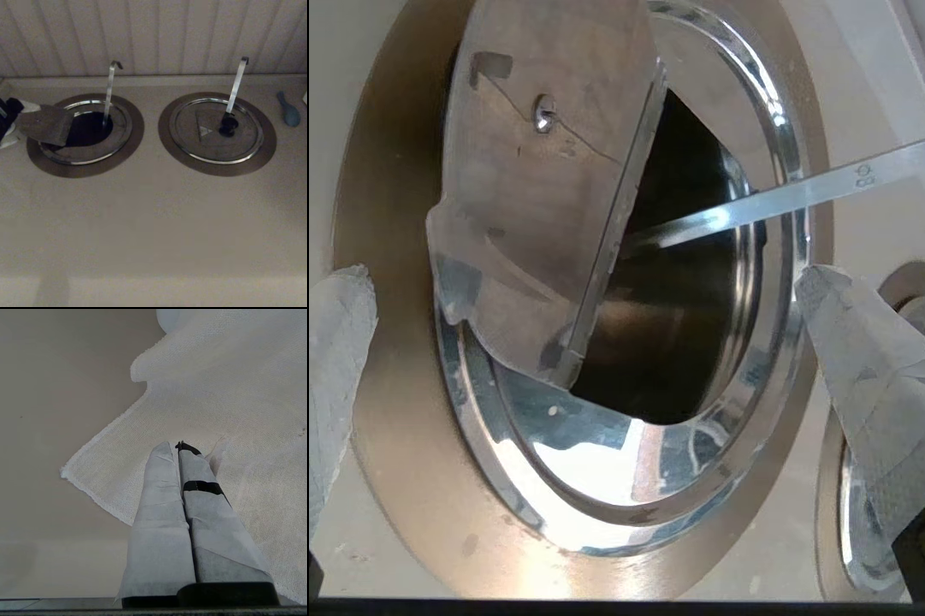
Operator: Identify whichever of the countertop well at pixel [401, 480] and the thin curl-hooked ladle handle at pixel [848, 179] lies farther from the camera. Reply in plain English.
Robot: Of the countertop well at pixel [401, 480] and the thin curl-hooked ladle handle at pixel [848, 179], the camera is farther from the thin curl-hooked ladle handle.
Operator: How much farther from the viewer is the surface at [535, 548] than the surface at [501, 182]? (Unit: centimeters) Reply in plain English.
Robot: The surface at [535, 548] sits deeper in the scene than the surface at [501, 182], by 2.8cm.
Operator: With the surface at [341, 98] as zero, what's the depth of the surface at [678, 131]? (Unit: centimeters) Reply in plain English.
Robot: The surface at [678, 131] is more remote from the camera than the surface at [341, 98] by 10.4cm.
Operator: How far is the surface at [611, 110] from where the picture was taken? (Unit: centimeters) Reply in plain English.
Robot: Relative to the camera, the surface at [611, 110] sits at a depth of 20.3cm.
